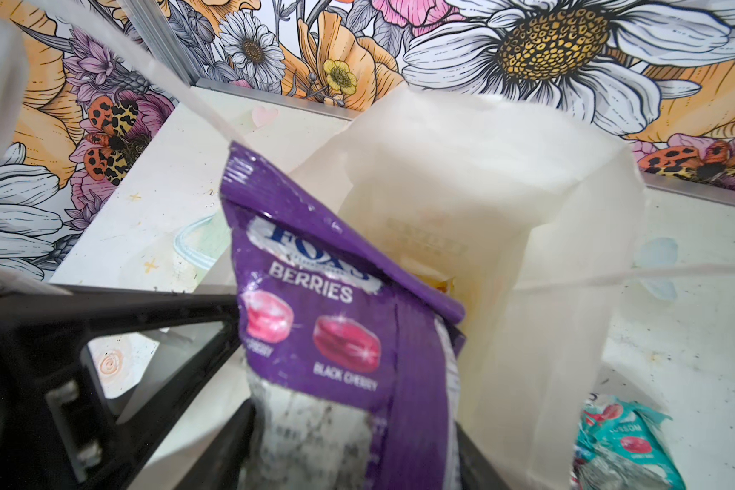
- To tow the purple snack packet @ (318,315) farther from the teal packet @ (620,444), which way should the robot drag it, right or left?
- left
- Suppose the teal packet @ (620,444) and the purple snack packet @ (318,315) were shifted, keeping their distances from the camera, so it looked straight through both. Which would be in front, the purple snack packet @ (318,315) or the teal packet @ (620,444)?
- the purple snack packet
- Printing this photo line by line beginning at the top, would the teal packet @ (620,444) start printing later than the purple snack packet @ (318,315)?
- yes
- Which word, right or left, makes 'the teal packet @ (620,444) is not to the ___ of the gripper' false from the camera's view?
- right
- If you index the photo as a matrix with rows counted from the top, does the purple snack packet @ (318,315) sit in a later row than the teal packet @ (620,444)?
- no
